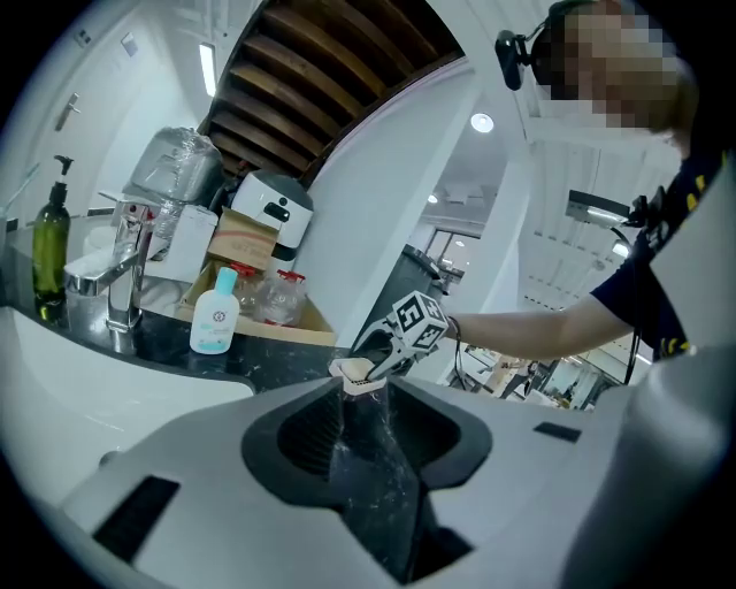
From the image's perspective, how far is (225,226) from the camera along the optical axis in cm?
67.1

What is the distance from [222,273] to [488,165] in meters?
4.714

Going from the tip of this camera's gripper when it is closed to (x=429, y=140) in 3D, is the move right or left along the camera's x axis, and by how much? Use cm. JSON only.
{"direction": "right", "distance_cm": 30.3}

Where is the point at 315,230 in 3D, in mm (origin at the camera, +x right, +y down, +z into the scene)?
(-400, -477, 1273)

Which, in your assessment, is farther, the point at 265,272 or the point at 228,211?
the point at 265,272

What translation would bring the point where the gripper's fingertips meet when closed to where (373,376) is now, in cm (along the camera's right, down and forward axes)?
(0.3, 11.8, 22.0)

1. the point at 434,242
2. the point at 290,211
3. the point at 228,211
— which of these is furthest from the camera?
the point at 434,242

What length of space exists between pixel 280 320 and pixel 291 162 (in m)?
1.690

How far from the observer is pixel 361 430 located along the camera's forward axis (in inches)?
8.61

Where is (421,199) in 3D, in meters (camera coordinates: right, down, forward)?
(0.235, -0.404, 0.687)

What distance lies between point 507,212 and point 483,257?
1.458 feet

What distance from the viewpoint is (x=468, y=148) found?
8.892 ft

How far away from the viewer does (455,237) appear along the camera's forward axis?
5.615 meters

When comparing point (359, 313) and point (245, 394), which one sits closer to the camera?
point (245, 394)

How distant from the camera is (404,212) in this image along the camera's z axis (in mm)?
670

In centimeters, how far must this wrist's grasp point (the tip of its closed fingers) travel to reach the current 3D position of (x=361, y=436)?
18.4

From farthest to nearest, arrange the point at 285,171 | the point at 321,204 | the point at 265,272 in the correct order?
the point at 285,171 → the point at 321,204 → the point at 265,272

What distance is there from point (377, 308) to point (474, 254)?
891 millimetres

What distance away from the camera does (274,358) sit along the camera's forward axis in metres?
0.281

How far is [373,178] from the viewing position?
0.921m

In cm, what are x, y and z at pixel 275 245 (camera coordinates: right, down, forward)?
(-58.8, -29.9, 101.7)

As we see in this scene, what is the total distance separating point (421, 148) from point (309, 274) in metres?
0.972

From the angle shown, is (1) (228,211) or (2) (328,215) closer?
(1) (228,211)

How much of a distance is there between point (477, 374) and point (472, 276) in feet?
3.067

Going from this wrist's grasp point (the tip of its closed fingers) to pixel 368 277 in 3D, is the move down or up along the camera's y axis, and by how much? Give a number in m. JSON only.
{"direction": "up", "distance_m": 0.112}

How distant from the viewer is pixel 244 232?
2.388 ft

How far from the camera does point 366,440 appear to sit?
20.5 centimetres
